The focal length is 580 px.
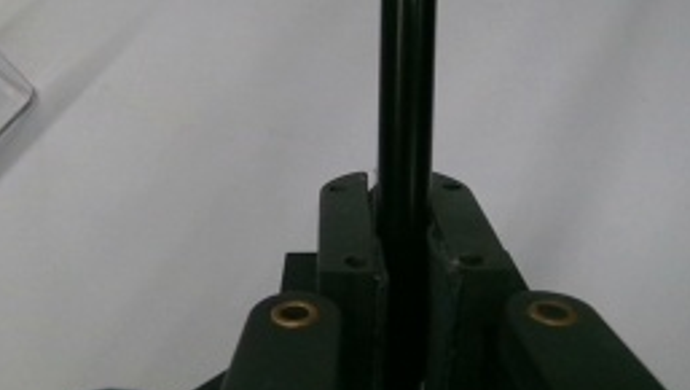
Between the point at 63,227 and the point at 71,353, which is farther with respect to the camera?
the point at 63,227

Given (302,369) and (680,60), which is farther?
(680,60)

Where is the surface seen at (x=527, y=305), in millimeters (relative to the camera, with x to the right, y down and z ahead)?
(22, 13, 71)

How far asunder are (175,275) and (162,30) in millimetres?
108

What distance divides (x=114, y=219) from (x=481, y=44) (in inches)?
5.45

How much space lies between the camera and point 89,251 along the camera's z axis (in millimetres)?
188

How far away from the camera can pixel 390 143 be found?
8.4 cm

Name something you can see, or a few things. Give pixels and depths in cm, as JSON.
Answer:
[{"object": "pen", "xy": [409, 68], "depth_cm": 8.1}]

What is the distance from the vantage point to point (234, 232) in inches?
7.18

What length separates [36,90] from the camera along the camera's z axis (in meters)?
0.229

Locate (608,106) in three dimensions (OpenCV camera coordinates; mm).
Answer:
(81, -27, 182)

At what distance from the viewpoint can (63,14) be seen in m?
0.249

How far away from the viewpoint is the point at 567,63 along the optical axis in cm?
19.2

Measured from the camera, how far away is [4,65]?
20.9 centimetres

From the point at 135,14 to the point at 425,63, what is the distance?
196mm

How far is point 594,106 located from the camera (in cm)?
18.2

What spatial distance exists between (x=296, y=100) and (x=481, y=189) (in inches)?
2.82

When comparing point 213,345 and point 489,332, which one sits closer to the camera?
point 489,332
